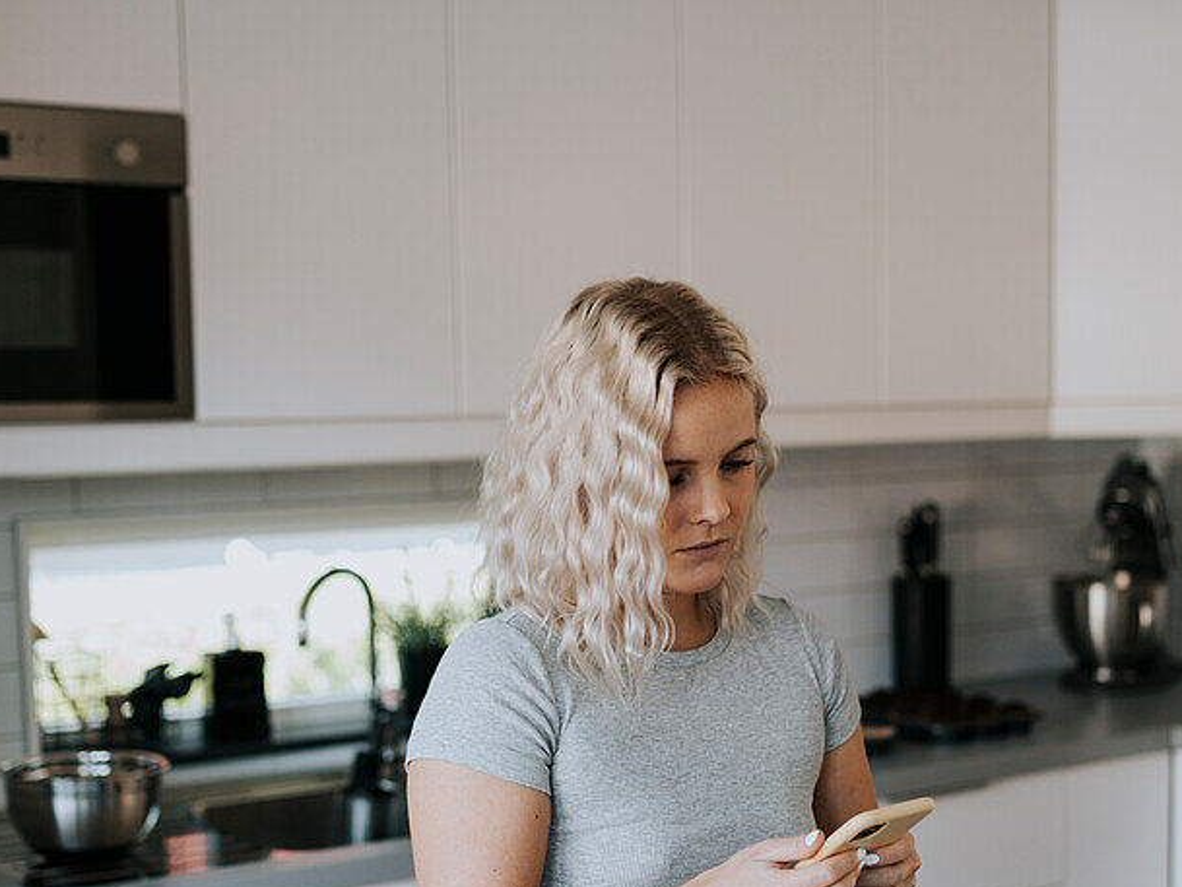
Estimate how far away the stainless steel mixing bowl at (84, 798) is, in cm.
242.6
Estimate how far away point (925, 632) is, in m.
3.732
